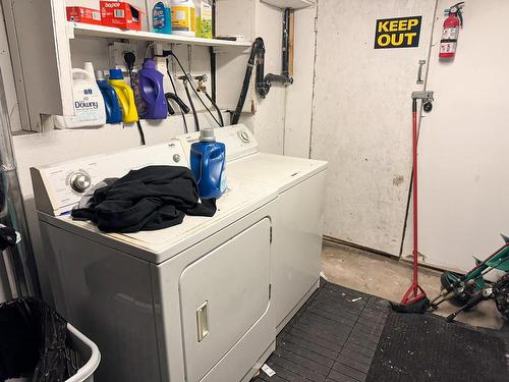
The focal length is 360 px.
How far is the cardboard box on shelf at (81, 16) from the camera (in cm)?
152.1
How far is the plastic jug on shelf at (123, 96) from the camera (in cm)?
183.4
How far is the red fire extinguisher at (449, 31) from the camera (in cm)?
229.5
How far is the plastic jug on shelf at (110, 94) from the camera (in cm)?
177.2
